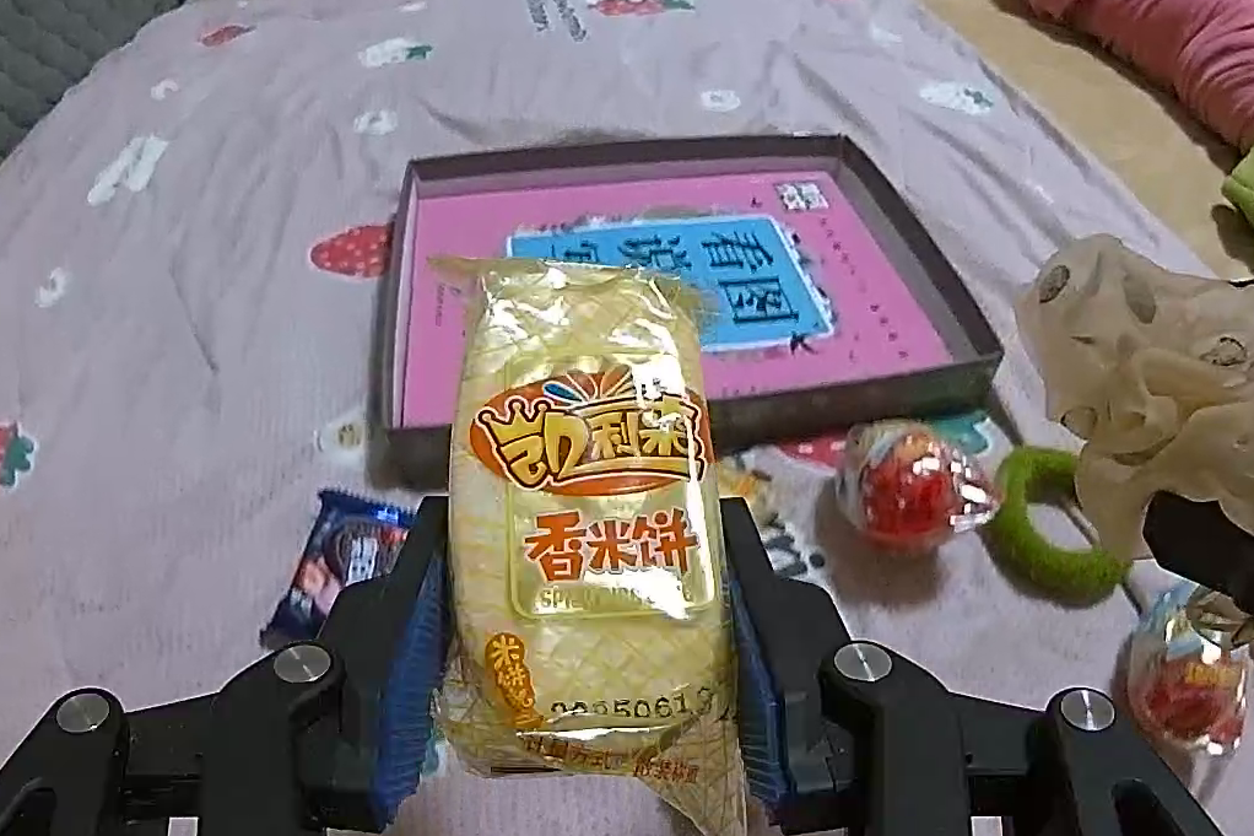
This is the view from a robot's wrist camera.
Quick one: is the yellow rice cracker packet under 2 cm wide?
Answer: no
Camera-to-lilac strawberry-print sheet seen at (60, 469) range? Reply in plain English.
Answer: The estimated depth of the lilac strawberry-print sheet from the camera is 30.8 cm.
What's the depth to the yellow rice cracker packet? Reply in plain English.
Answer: The distance between the lens and the yellow rice cracker packet is 9.1 cm.
